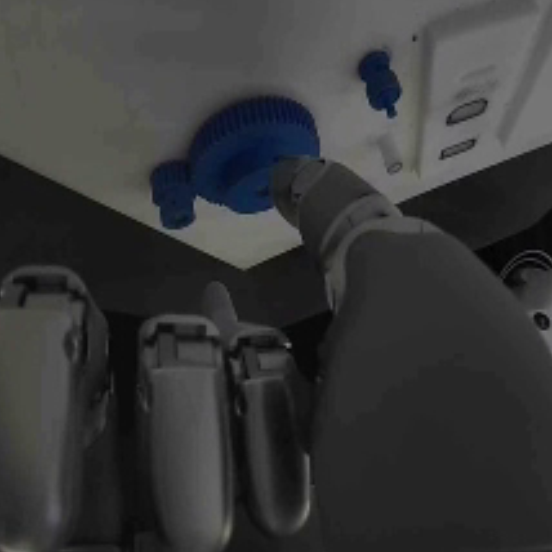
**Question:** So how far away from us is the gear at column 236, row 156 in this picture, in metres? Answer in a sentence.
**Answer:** Looking through the camera, the gear at column 236, row 156 is about 0.138 metres away.

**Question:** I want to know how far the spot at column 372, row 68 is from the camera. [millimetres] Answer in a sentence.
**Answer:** The spot at column 372, row 68 sits 124 millimetres from the camera.

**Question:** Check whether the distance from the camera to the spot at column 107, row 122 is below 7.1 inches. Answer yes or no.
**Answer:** yes

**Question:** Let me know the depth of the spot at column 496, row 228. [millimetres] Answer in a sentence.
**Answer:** The z-distance from the camera to the spot at column 496, row 228 is 489 millimetres.

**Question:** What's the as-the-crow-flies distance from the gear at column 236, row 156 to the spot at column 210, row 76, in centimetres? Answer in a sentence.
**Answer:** The distance of the gear at column 236, row 156 from the spot at column 210, row 76 is about 3.0 centimetres.

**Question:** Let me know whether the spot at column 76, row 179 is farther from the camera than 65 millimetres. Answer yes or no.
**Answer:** yes

